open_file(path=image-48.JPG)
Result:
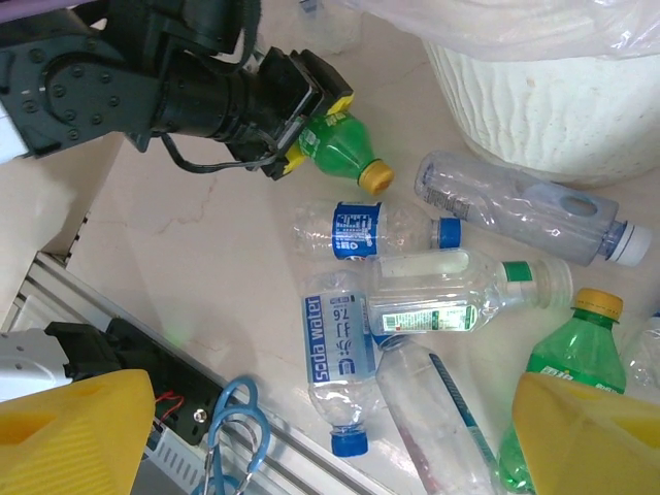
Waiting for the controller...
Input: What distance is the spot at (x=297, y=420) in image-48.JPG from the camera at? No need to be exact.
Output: About 41cm.
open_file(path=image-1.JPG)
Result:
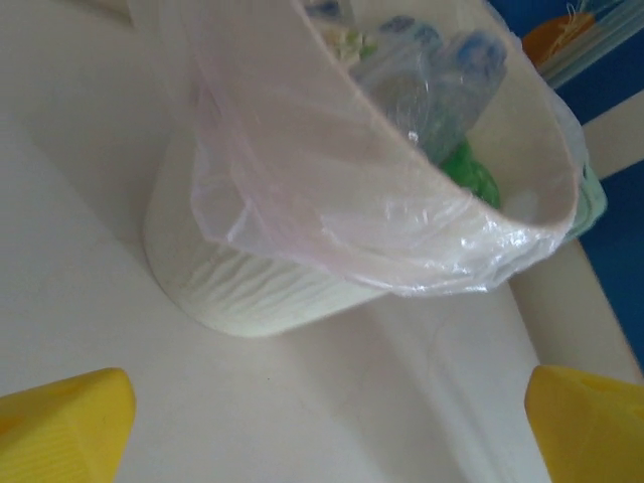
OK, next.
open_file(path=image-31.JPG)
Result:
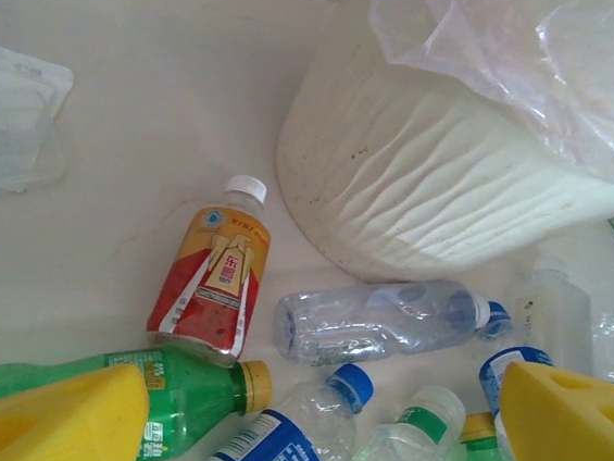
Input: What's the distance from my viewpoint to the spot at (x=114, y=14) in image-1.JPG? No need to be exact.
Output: About 49cm.
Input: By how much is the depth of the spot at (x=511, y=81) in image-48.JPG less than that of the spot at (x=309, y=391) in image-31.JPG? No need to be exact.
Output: 6cm.
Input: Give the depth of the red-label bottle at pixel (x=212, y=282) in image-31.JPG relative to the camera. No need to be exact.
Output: About 26cm.
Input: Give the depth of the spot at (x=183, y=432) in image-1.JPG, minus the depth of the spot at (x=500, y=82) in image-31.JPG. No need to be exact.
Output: 19cm.
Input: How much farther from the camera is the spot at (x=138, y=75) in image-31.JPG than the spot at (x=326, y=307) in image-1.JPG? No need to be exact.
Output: 6cm.
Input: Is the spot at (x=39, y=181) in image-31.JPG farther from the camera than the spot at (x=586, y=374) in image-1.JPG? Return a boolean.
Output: True
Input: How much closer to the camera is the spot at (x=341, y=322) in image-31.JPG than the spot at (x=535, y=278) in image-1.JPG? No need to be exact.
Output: 48cm.
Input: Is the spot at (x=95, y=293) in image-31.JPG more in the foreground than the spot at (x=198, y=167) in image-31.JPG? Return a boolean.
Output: True
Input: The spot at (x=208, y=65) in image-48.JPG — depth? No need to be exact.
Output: About 27cm.
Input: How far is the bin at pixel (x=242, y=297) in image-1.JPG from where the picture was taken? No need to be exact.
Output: About 31cm.
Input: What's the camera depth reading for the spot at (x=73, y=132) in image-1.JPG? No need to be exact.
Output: About 39cm.
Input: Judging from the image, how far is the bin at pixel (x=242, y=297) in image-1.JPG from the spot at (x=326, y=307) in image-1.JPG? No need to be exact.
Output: About 7cm.
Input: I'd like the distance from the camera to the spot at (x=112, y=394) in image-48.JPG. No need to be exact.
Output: About 8cm.
